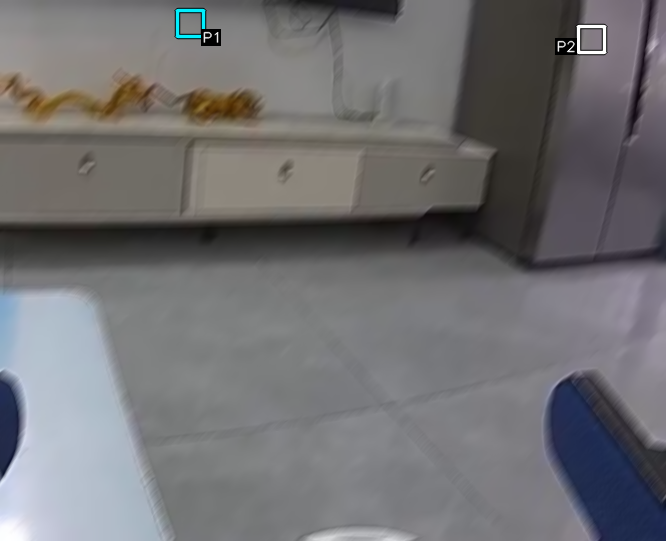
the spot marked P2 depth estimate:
6.3 feet.
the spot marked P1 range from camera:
6.2 feet.
